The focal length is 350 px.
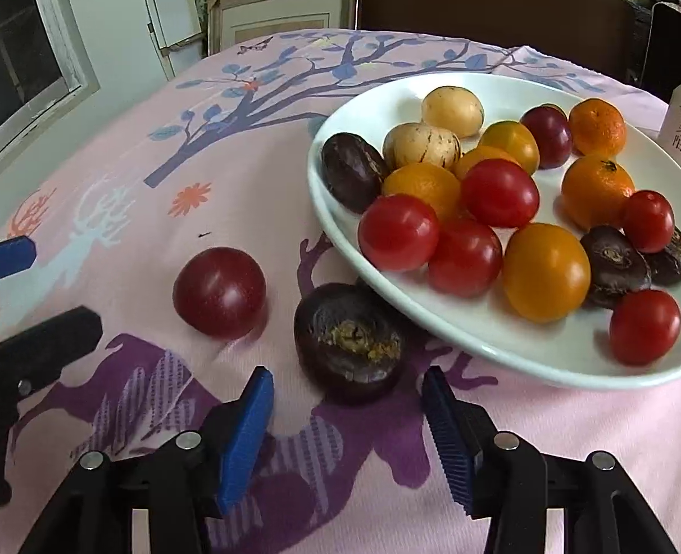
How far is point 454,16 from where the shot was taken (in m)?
0.757

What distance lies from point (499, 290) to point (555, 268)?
0.032 m

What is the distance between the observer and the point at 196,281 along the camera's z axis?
12.5cm

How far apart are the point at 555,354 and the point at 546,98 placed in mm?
219

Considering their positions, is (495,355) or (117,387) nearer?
(495,355)

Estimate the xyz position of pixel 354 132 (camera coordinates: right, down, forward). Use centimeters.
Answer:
(0.8, -8.7, 19.7)

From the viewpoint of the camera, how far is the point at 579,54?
63.9 cm

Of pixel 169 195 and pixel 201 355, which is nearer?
pixel 201 355

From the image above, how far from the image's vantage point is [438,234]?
4.57 inches

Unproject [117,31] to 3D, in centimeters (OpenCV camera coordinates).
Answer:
(-79.6, -87.2, 79.8)

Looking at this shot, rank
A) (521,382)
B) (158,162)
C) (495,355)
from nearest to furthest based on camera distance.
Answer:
(495,355) → (521,382) → (158,162)

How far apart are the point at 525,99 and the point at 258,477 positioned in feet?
0.991

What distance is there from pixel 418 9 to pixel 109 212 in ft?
3.360

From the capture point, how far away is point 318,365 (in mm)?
117

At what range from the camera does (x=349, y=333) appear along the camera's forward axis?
0.395 feet

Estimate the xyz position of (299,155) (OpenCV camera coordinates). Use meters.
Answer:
(-0.029, -0.083, 0.227)

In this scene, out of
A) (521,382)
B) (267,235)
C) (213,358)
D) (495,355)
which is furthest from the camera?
(267,235)

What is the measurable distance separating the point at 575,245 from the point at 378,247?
74 mm

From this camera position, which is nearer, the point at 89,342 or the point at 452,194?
the point at 89,342

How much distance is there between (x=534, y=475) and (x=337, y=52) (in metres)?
0.462

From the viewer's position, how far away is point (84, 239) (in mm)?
208

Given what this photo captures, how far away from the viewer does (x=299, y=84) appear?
0.313 metres

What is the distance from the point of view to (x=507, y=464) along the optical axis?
0.216 feet
